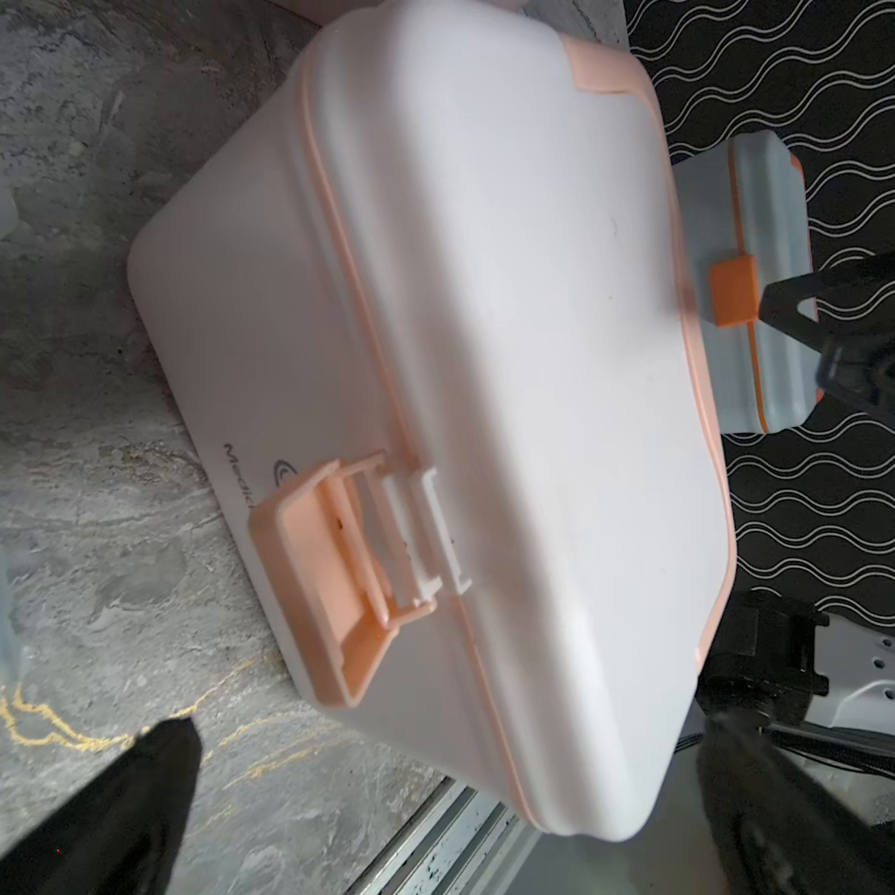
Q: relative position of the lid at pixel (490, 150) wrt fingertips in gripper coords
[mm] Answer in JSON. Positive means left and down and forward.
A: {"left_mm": -8, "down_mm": -91, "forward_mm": 73}
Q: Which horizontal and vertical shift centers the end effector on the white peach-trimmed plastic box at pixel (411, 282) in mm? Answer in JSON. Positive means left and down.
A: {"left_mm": 10, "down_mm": -66}
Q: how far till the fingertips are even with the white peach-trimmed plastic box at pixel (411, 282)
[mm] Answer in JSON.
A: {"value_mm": 58}
